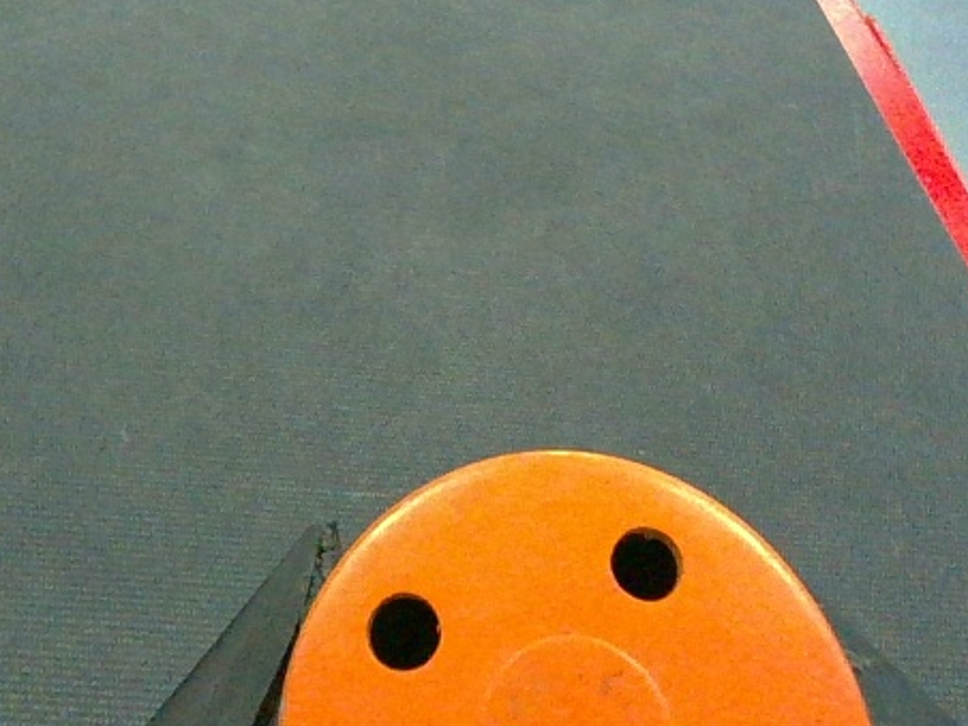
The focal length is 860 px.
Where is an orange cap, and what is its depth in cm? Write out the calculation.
Pixel: (557, 632)
Opposite edges: (300, 632), (832, 632)
Apparent size = 832 - 300 = 532 px
Physical size ≈ 4.3 cm
Distance from the camera = focal length × physical size / apparent size = 860 × 4.3 / 532 = 7.0 cm
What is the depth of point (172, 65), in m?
0.45
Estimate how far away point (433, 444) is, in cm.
29.7
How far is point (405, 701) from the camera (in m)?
0.07
